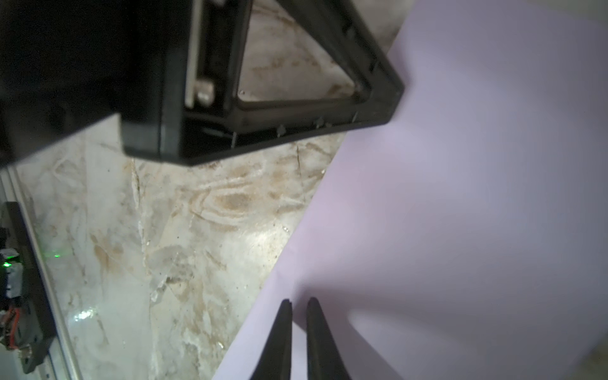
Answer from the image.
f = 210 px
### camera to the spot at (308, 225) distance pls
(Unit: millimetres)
approximately 103 mm

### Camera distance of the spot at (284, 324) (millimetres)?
approximately 77 mm

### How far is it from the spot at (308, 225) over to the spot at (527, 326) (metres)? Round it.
approximately 0.08 m

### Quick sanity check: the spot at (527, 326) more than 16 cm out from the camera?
no

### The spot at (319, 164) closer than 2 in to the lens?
no

